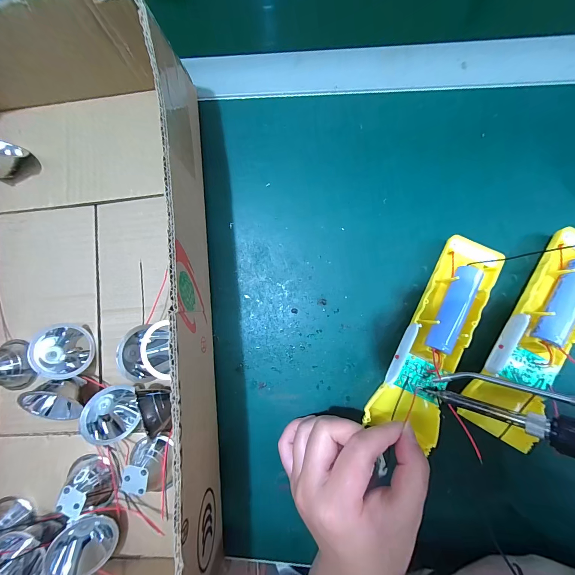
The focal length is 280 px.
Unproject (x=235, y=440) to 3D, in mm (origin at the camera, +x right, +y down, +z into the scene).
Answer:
(-44, 131, 240)

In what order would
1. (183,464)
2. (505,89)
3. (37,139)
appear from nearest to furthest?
1. (183,464)
2. (505,89)
3. (37,139)

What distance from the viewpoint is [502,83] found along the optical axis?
0.776 feet

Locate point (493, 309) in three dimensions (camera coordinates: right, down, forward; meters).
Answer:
(0.171, 0.018, 0.232)

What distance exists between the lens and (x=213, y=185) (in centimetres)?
25.5

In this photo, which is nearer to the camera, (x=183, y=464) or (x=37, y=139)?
(x=183, y=464)

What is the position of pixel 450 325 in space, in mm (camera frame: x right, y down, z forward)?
(117, 27, 202)

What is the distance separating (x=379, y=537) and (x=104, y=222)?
0.327 m

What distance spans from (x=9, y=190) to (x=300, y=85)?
284 mm

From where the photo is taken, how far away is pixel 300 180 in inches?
9.85

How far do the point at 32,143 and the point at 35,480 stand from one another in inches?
15.89

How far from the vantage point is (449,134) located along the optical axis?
0.789 ft

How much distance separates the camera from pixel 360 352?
23.7cm

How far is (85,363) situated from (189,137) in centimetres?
21.0

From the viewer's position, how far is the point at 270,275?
24.9cm

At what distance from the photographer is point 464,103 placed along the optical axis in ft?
0.789

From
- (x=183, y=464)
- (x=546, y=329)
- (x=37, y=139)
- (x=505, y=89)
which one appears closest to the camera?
(x=183, y=464)

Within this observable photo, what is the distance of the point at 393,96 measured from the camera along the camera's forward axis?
247 millimetres

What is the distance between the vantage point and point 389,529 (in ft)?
0.559

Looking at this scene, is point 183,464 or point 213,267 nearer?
point 183,464

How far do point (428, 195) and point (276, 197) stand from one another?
0.131 meters

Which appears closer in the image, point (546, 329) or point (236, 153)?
point (546, 329)

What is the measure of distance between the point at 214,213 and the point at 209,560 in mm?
265
